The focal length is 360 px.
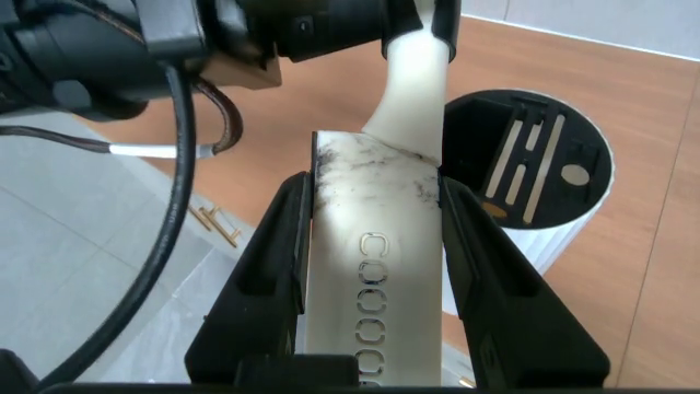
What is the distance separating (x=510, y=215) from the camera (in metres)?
0.26

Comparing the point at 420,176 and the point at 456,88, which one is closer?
the point at 420,176

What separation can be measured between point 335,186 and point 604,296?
0.42 metres

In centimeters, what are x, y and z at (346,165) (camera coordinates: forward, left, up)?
(14.2, 0.0, 1.3)

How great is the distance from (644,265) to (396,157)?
44.8cm

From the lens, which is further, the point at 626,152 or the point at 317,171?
the point at 626,152

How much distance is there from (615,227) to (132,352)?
1.78 m

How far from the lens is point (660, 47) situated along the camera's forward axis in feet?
1.89

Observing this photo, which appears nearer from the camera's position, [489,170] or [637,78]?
[489,170]

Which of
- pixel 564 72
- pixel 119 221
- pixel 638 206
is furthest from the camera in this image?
pixel 119 221

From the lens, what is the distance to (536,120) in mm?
307

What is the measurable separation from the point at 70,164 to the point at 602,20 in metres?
1.17

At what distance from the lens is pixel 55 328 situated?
1013mm

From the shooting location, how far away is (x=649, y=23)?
22.08 inches

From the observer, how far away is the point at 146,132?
0.72 m

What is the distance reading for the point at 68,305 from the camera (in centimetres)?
101.5

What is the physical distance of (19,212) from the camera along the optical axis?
837 mm

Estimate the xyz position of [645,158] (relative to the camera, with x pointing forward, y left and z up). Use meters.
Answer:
(0.511, -0.432, 0.058)

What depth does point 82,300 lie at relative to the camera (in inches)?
41.01

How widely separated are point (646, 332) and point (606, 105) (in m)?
0.37

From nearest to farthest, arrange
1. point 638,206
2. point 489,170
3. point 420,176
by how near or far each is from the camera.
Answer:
point 420,176 → point 489,170 → point 638,206

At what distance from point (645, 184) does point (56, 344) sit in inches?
56.50

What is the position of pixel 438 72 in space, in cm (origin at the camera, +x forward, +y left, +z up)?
(15.2, -3.9, 5.3)
